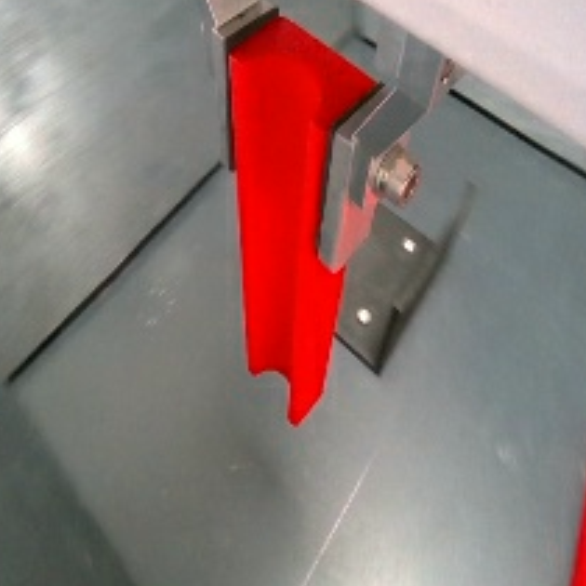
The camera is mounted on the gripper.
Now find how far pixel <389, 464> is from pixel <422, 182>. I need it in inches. approximately 9.1 inches
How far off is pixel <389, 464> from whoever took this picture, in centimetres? approximately 33.5 centimetres
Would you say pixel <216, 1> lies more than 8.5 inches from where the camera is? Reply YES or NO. NO
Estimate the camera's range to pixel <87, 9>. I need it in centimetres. approximately 37.2 centimetres
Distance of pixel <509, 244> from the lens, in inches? approximately 17.0 inches
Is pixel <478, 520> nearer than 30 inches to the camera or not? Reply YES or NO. YES
